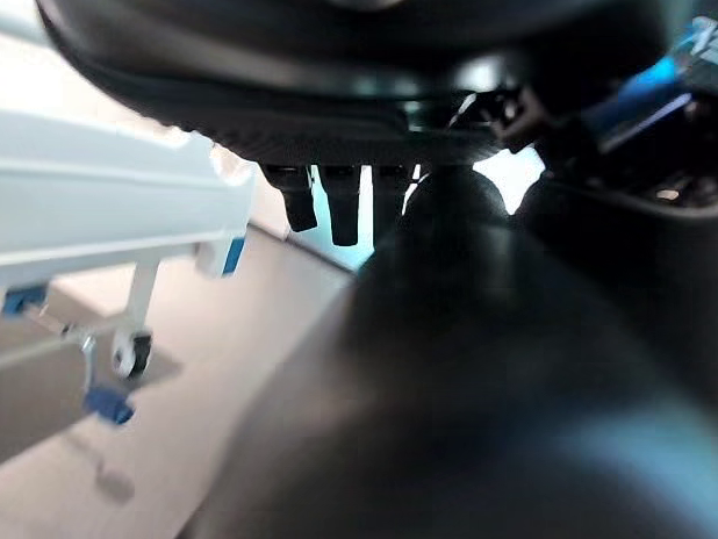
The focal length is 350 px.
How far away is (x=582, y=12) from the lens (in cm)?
4.6

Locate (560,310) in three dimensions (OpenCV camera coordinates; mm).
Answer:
(35, 7, 60)

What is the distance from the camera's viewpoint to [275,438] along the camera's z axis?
0.238ft

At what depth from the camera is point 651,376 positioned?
55 millimetres

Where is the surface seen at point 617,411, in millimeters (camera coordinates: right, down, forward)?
(44, 24, 57)

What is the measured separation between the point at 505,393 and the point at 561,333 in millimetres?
14

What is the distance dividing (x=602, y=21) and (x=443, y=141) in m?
0.028

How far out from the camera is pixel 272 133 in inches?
2.63

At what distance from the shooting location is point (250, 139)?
7.0 centimetres

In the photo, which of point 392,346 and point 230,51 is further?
point 392,346

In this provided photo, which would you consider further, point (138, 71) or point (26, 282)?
point (26, 282)

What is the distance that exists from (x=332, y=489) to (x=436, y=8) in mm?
74

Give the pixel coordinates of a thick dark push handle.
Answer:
(474, 373)

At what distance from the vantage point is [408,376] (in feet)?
0.225

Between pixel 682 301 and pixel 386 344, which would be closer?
pixel 682 301

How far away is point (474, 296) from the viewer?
0.212ft

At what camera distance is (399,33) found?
1.90 inches

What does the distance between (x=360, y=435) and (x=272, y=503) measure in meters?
0.019
